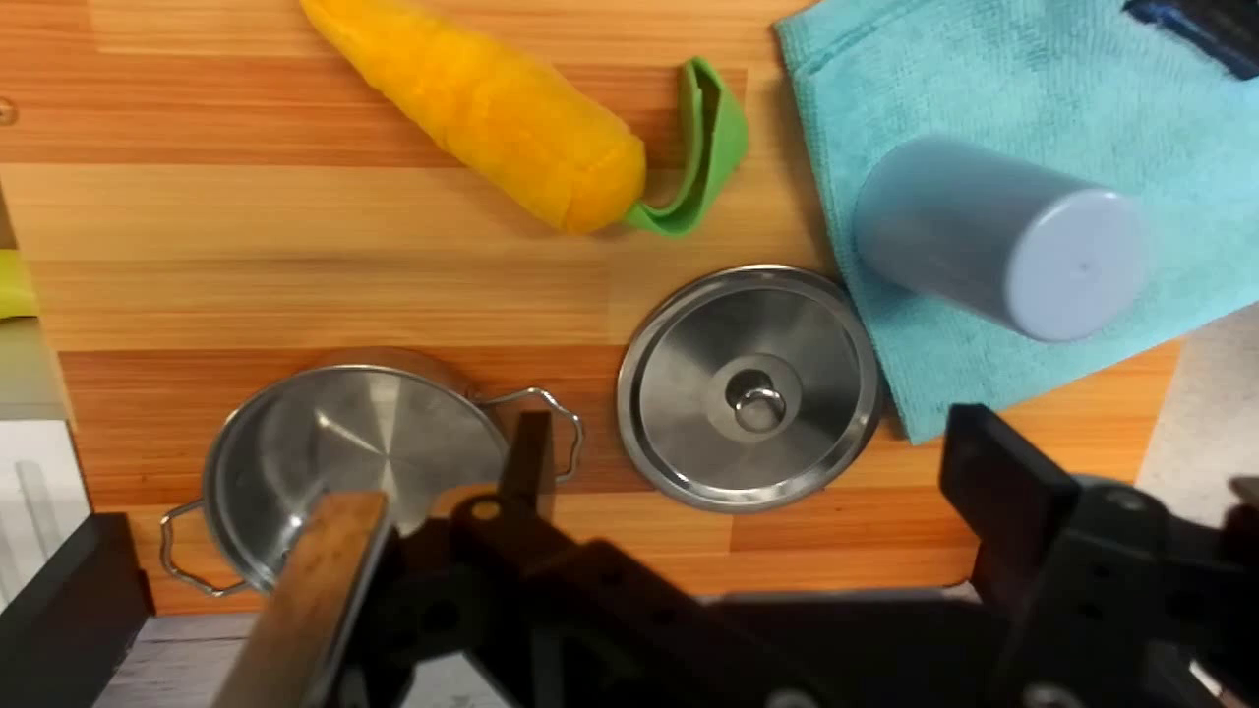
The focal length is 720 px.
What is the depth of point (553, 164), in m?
0.19
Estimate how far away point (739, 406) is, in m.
0.26
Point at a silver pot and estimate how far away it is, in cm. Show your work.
Pixel: (374, 421)
Endpoints: (161, 526), (525, 388)
Size in pixels = sqrt((525 - 161)**2 + (526 - 388)**2) = 389 px
True size ~ 14.1 cm
Depth = focal length * true size / size in pixels = 720 * 14.1 / 389 = 26.1 cm
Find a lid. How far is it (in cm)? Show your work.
Pixel: (749, 389)
Endpoints: (619, 418), (875, 361)
Size in pixels = sqrt((875 - 619)**2 + (418 - 361)**2) = 262 px
True size ~ 9.2 cm
Depth = focal length * true size / size in pixels = 720 * 9.2 / 262 = 25.3 cm
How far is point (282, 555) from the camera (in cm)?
25.0
